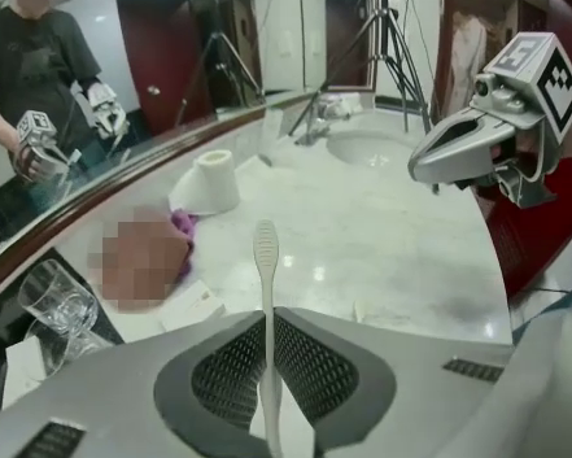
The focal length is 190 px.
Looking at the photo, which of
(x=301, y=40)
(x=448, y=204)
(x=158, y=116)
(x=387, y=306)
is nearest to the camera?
(x=387, y=306)

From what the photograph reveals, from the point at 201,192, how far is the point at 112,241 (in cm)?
17.7

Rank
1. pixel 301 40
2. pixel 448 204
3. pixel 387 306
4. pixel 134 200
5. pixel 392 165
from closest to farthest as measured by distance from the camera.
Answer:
pixel 387 306 < pixel 134 200 < pixel 448 204 < pixel 392 165 < pixel 301 40

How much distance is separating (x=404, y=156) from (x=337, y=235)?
0.45 m

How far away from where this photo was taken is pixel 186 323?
0.653 feet

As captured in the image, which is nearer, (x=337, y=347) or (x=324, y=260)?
(x=337, y=347)

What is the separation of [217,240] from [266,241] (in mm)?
223

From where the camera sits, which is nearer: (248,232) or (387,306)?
(387,306)

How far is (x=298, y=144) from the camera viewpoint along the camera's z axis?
2.057ft

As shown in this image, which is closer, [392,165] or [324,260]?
[324,260]

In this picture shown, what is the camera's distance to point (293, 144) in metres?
0.63

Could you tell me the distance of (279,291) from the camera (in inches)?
9.92

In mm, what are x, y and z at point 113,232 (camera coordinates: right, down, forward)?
(-287, 12, 257)

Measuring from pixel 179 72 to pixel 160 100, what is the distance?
1.078 ft

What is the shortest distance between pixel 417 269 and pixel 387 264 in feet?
0.16

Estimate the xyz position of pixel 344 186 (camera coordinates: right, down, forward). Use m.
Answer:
(0.134, -0.096, 0.431)

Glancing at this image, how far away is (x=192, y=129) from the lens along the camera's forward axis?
1.167 ft

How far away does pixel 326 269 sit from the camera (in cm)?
27.5

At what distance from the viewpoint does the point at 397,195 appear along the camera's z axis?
402mm

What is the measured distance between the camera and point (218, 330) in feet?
0.27

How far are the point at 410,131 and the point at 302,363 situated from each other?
1040mm

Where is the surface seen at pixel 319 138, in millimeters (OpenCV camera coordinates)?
(130, -335, 679)

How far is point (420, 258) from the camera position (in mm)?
280
